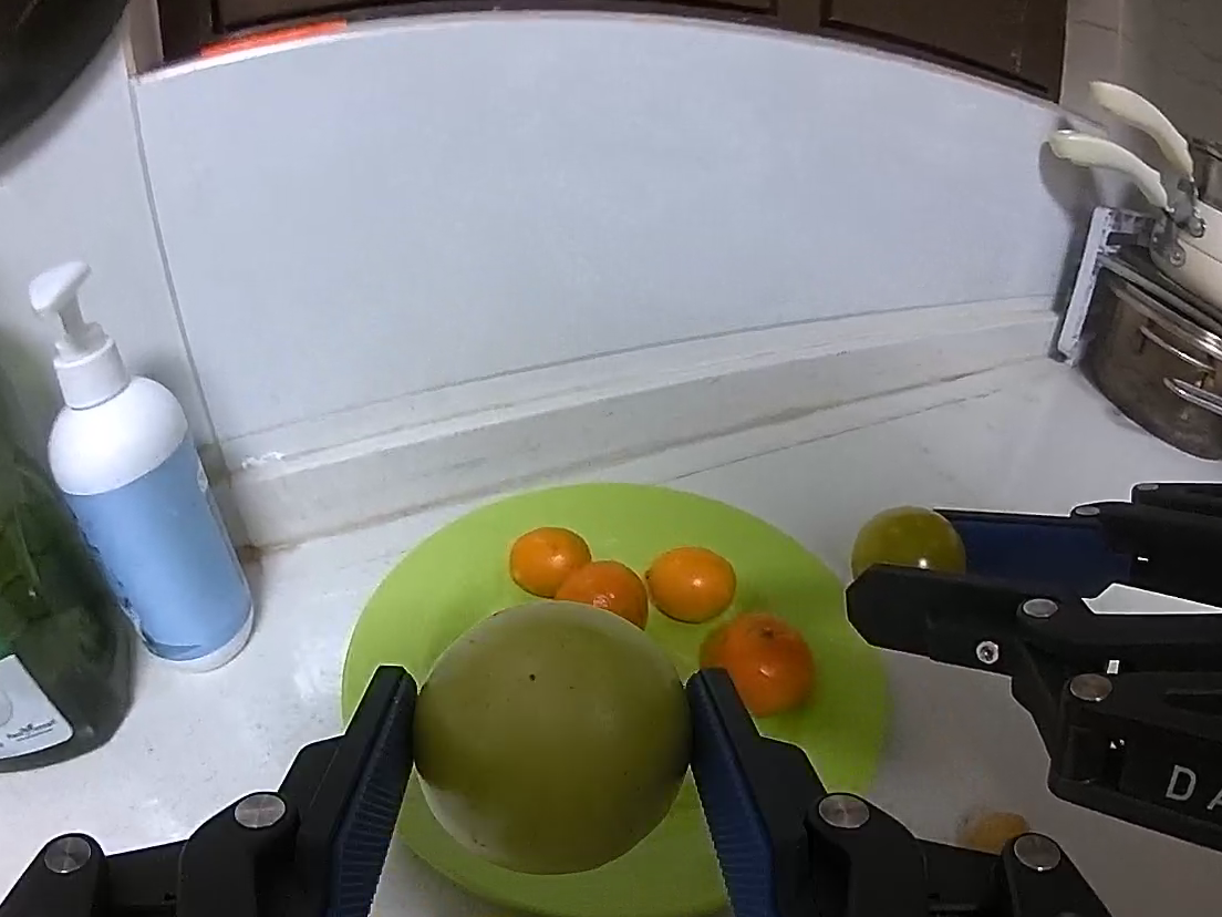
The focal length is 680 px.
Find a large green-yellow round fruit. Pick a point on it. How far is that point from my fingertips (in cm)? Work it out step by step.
Where the fingertips would meet: at (549, 686), depth ≈ 13.1 cm
Large green-yellow round fruit: at (553, 738), depth ≈ 9.5 cm
Ahead = object depth - fingertip depth = 9.5 - 13.1 = -3.6 cm
Right of the fingertips ≈ 0.1 cm
Down from the fingertips ≈ -0.2 cm
Total distance = √(ahead² + right² + down²) = √((-3.6)² + 0.1² + (-0.2)²) = 3.6 cm
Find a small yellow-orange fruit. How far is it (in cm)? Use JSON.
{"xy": [991, 828], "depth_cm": 19.0}
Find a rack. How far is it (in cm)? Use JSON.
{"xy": [1089, 281], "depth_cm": 46.2}
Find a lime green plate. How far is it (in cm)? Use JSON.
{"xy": [765, 569], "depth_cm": 30.6}
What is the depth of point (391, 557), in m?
0.343
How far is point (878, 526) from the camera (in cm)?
14.0
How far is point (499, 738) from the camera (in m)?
0.096
